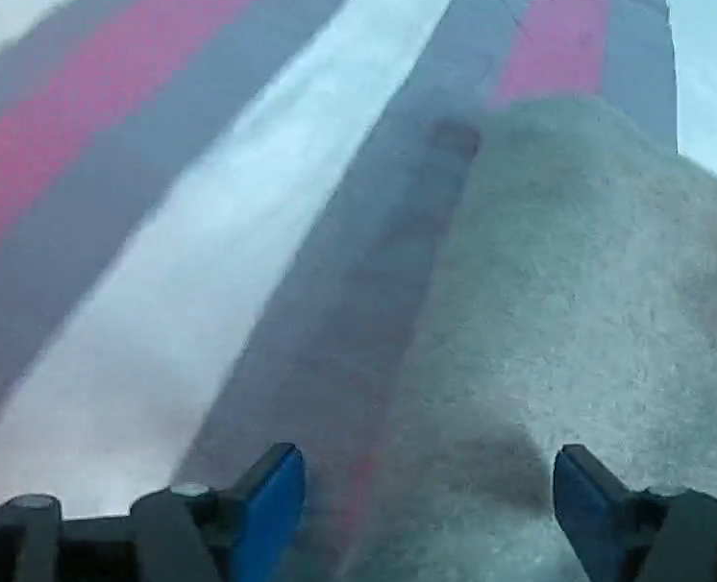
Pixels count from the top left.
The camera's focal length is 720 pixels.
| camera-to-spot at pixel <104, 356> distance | 21 centimeters |
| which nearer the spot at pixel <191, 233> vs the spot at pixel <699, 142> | the spot at pixel <191, 233> |
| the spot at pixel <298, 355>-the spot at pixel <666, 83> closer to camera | the spot at pixel <298, 355> |
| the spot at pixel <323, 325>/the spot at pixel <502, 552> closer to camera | the spot at pixel <502, 552> |
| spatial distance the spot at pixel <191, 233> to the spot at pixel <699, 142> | 28 centimeters |
